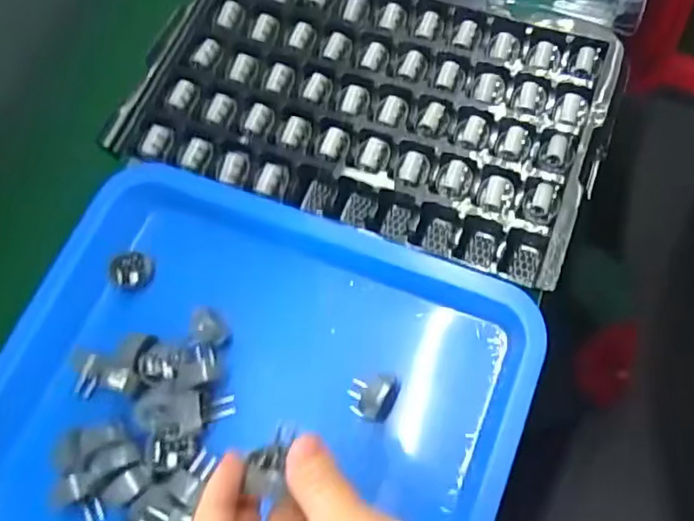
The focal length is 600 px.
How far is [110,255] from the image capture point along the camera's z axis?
0.47 m

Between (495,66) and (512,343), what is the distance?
203mm

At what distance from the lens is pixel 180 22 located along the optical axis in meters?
0.49

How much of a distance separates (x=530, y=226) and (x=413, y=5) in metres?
0.21

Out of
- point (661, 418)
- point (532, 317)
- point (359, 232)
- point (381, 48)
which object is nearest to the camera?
point (532, 317)

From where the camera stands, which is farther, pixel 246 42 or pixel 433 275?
pixel 246 42

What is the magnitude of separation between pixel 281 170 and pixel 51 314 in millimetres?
182

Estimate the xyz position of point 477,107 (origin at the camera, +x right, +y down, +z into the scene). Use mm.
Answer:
(98, -115, 428)

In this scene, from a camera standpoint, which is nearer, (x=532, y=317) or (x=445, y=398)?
(x=532, y=317)

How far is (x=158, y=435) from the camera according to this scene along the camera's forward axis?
427mm

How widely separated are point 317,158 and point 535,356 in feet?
0.69

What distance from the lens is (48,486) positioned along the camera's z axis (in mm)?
447

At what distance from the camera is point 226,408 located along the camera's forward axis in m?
0.43

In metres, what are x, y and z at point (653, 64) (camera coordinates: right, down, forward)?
(0.565, -0.363, 0.990)

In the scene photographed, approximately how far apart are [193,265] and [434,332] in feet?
0.60

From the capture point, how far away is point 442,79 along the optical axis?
17.34 inches

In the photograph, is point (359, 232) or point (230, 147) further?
point (230, 147)

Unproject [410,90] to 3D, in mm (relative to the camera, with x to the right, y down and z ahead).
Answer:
(48, -127, 434)

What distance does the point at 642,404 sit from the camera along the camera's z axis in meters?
0.58

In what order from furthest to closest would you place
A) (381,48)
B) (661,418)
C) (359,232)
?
(661,418)
(381,48)
(359,232)

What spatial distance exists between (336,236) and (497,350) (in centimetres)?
13.2

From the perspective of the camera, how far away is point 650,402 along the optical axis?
578 millimetres

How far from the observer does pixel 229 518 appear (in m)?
0.30
